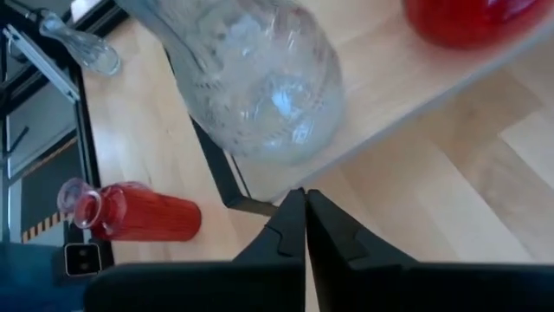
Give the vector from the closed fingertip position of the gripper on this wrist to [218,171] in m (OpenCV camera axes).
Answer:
(-0.041, -0.009, 0.043)

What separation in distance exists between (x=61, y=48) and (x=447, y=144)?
2.251ft

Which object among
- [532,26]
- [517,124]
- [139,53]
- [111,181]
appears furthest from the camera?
[139,53]

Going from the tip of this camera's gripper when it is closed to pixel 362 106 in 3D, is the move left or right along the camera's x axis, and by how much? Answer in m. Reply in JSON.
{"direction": "right", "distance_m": 0.041}

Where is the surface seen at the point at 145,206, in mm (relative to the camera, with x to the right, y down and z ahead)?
(-131, 53, 283)

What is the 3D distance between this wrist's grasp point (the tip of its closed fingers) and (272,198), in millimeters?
65

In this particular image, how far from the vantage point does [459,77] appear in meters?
0.15

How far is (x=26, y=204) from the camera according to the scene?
1874mm

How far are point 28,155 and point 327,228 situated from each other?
2.70 m

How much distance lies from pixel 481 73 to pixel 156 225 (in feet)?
0.99

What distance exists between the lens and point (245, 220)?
33.7 cm

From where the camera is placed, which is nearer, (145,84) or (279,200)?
(279,200)

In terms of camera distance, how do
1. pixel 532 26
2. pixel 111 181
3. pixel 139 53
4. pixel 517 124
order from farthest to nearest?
pixel 139 53, pixel 111 181, pixel 517 124, pixel 532 26

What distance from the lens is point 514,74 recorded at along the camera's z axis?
272mm

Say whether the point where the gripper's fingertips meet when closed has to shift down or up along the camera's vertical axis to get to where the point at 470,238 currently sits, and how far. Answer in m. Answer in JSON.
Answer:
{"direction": "down", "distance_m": 0.057}

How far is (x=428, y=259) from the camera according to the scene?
0.837ft

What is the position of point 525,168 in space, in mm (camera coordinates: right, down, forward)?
(222, 13, 247)

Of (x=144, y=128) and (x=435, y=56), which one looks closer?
(x=435, y=56)

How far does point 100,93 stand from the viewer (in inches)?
20.70

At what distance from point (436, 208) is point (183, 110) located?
358mm

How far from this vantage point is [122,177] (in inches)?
17.25

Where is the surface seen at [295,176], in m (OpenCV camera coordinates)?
(0.012, 0.014, 0.170)

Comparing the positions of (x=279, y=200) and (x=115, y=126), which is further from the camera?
(x=115, y=126)

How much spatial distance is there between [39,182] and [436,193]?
2410mm

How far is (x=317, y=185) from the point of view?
0.32m

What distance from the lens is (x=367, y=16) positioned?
0.18 metres

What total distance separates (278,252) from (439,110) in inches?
11.50
